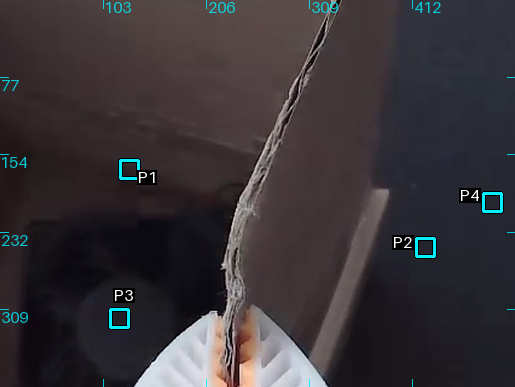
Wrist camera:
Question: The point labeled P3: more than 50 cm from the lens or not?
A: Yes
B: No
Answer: B: No

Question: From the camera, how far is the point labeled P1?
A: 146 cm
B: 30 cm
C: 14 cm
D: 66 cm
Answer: B: 30 cm

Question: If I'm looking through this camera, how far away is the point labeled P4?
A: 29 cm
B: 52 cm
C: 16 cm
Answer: A: 29 cm

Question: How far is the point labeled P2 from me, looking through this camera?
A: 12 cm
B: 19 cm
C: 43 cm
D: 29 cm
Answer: D: 29 cm

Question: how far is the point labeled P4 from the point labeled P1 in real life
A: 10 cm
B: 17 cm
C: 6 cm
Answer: B: 17 cm

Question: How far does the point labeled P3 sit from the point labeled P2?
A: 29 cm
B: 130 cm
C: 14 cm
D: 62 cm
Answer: C: 14 cm

